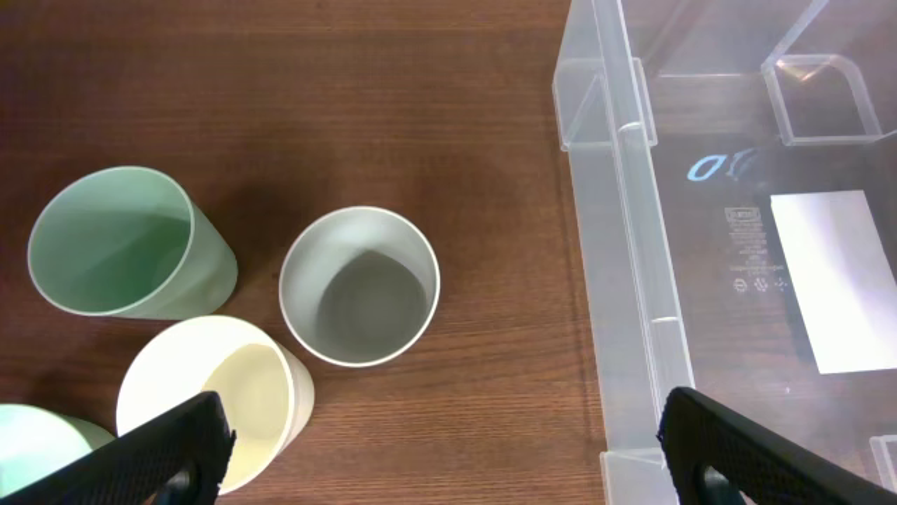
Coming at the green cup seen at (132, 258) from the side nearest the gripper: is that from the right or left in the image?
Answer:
right
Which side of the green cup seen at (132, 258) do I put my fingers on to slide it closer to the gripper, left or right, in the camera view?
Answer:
left
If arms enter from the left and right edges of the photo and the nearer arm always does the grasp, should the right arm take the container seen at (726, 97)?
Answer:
yes
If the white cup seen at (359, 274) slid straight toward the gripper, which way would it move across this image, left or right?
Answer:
right
